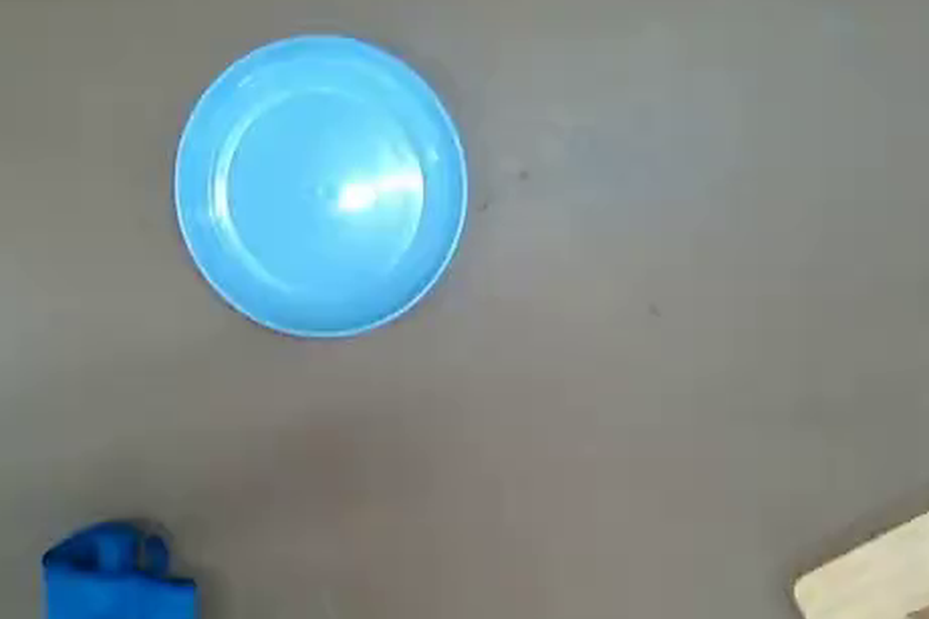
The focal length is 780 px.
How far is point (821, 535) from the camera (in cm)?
60.2
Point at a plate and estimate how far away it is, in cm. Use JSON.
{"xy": [319, 184], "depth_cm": 54.3}
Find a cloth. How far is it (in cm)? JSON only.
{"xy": [111, 601], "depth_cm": 56.5}
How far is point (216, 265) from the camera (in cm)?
54.4
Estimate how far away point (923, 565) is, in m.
0.599
